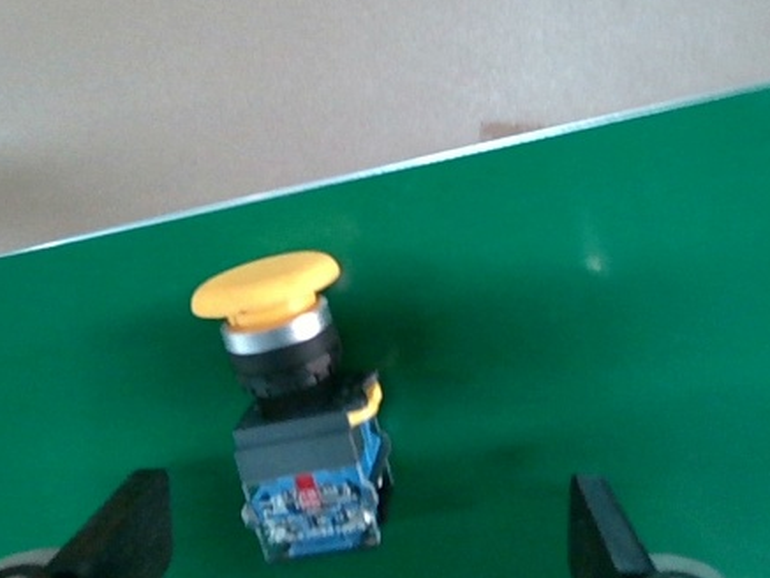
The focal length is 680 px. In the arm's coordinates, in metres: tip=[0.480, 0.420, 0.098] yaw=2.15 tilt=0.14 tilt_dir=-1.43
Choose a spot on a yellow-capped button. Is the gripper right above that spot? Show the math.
Yellow-capped button: pixel (258, 295)
Where the gripper would land: (375, 492)
Offset right in the picture ≈ -0.030 m
Offset up in the picture ≈ 0.047 m
Picture right, in the arm's axes = (cos(yaw), sin(yaw)) = (cos(2.15), sin(2.15)) = (-0.547, 0.837)
Picture up, in the arm's axes = (-sin(yaw), cos(yaw)) = (-0.837, -0.547)
Move = offset right × picture right + offset up × picture up = -0.030 × (-0.547, 0.837) + 0.047 × (-0.837, -0.547) = (-0.023, -0.051) m
Target = tip + move = (0.480, 0.420) + (-0.023, -0.051) = (0.457, 0.369) m
Distance to move = √((-0.023)² + (-0.051)²) = 0.056 m
Lined up (within 0.02 m)? 0.056 ≥ 0.02, so no
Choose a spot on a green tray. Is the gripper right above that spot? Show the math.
Green tray: pixel (703, 303)
Where the gripper would land: (375, 492)
Offset right in the picture ≈ 0.085 m
Offset up in the picture ≈ 0.041 m
Picture right, in the arm's axes = (cos(yaw), sin(yaw)) = (cos(2.15), sin(2.15)) = (-0.547, 0.837)
Picture up, in the arm's axes = (-sin(yaw), cos(yaw)) = (-0.837, -0.547)
Move = offset right × picture right + offset up × picture up = 0.085 × (-0.547, 0.837) + 0.041 × (-0.837, -0.547) = (-0.081, 0.049) m
Target = tip + move = (0.480, 0.420) + (-0.081, 0.049) = (0.399, 0.469) m
Distance to move = √((-0.081)² + 0.049²) = 0.095 m
Lined up (within 0.02 m)? 0.095 ≥ 0.02, so no
